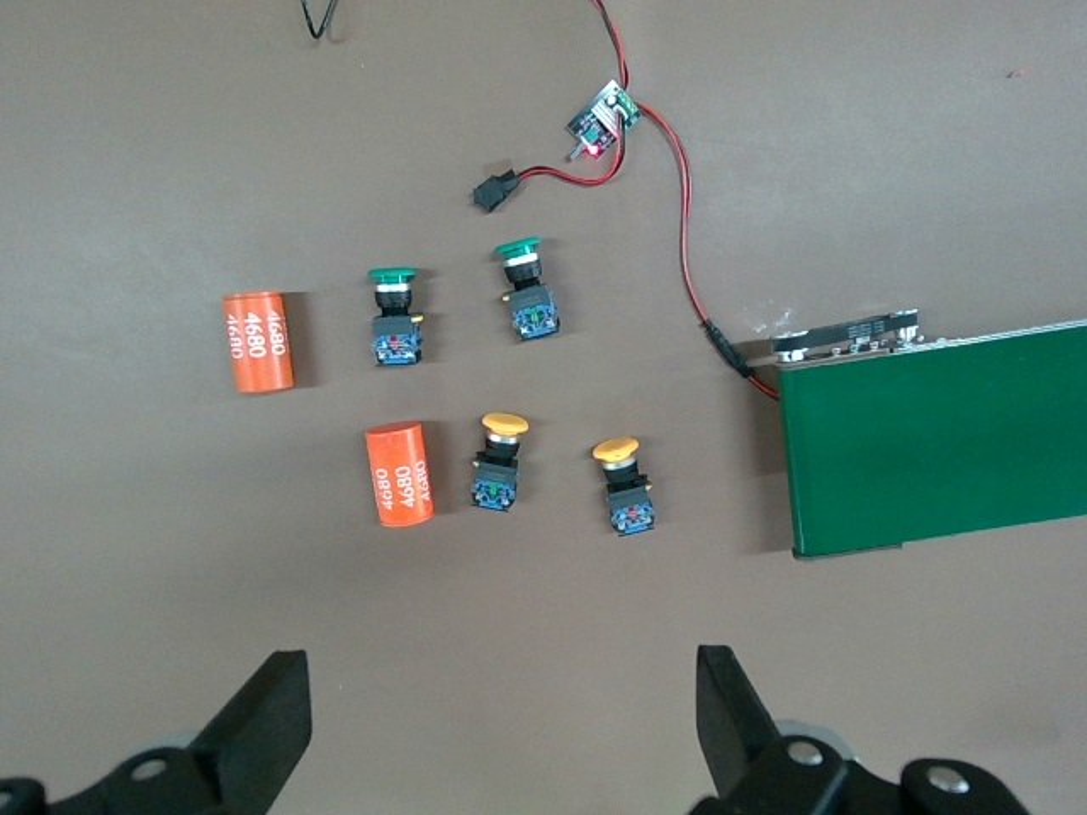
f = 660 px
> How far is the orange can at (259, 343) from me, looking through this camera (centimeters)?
52
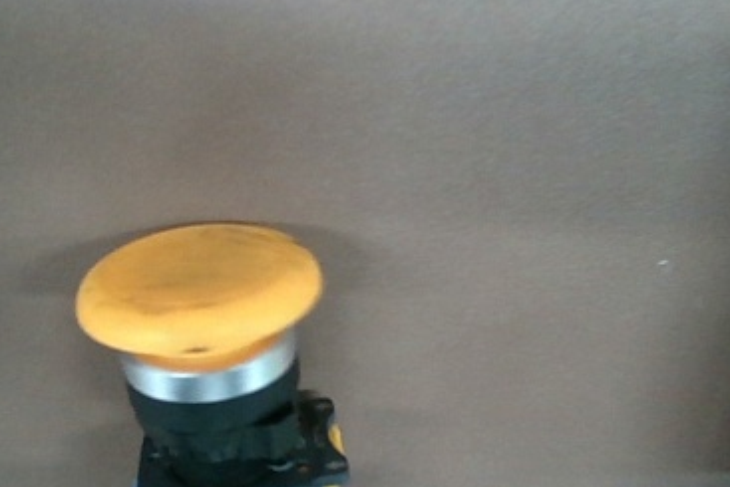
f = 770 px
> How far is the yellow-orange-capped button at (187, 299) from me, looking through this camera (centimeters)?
12
